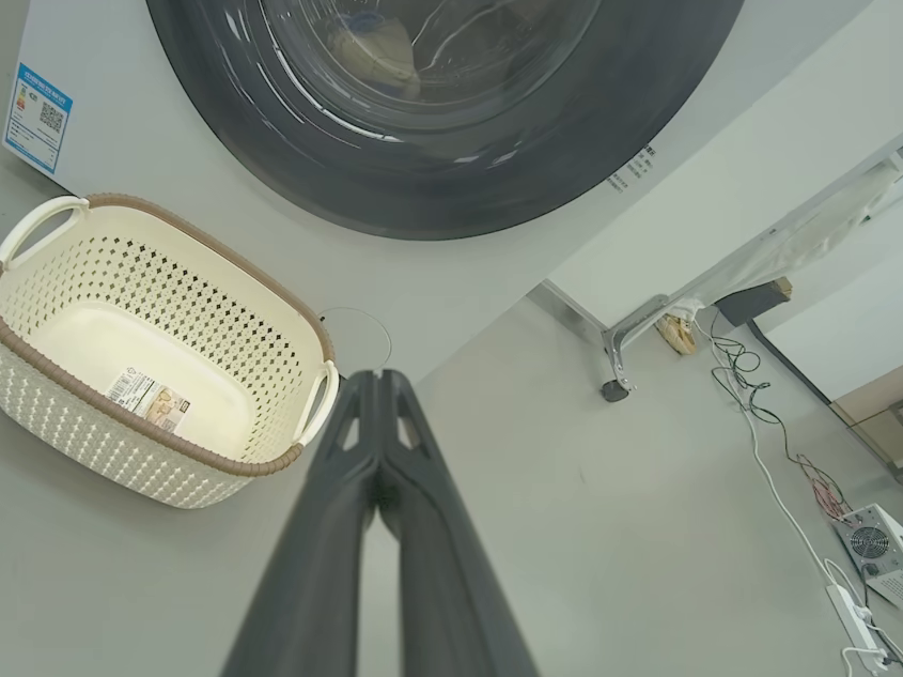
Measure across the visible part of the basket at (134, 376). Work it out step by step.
True span ~ 24.5 cm
Endpoints: (79, 462), (220, 245)
Span in the image = sqrt((220 - 79)**2 + (462 - 245)**2) = 259 px
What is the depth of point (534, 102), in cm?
46.3
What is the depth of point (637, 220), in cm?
119.6
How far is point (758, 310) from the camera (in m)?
3.113
